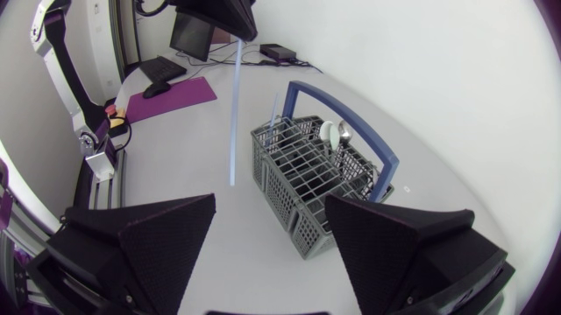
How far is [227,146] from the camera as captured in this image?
1.611 feet

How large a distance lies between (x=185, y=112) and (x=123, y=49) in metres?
4.307

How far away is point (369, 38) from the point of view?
64.7 cm

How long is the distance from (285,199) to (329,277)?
157 mm

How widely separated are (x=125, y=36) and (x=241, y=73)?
4183mm

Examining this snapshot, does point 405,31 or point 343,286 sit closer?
point 343,286

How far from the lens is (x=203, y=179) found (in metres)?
0.406

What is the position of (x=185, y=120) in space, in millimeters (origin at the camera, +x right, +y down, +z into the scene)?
(-266, -83, 566)

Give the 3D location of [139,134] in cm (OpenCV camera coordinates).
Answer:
(-39.9, -4.0, 50.4)

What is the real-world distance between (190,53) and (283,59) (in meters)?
0.501

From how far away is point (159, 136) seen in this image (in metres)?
0.504

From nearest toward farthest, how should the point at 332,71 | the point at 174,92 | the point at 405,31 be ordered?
the point at 405,31 < the point at 174,92 < the point at 332,71

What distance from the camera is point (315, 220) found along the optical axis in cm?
22.3

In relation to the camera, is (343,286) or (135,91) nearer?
(343,286)

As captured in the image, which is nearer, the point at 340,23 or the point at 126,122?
the point at 126,122

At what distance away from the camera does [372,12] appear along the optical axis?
57.9 centimetres

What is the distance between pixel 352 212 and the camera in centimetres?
7.6

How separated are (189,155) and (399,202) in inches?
20.18

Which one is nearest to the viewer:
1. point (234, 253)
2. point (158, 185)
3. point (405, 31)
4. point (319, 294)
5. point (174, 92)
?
point (319, 294)

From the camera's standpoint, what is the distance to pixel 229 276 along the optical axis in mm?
262

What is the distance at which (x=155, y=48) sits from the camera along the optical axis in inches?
132.62

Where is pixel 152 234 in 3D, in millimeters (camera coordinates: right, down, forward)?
(-37, 27, 49)

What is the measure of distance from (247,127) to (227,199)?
0.784ft
